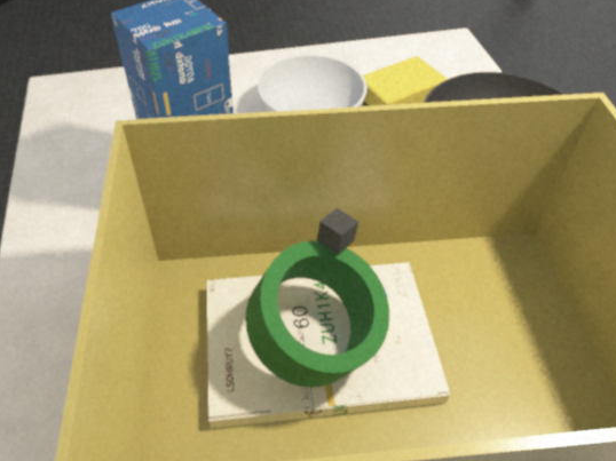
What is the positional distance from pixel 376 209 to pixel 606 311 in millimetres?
203

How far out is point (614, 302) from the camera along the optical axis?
1.529 feet

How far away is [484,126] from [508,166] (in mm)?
58

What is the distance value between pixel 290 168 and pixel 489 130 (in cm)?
16.5

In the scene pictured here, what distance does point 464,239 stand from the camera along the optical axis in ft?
1.890

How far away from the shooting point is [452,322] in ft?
1.693

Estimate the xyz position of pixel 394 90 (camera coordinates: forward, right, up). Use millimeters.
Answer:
(684, 103, 167)

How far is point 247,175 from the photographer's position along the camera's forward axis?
476 mm

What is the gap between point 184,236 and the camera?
0.526 metres

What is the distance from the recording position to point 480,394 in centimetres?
47.5

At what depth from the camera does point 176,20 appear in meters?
0.465

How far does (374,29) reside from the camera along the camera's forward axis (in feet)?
8.479

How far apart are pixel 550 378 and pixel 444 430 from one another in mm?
103

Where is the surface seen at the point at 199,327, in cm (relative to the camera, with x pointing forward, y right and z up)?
(50.5, -9.4, -8.3)

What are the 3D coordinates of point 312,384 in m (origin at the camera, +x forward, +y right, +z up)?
(0.444, 0.003, -0.115)

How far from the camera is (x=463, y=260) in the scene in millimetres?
560
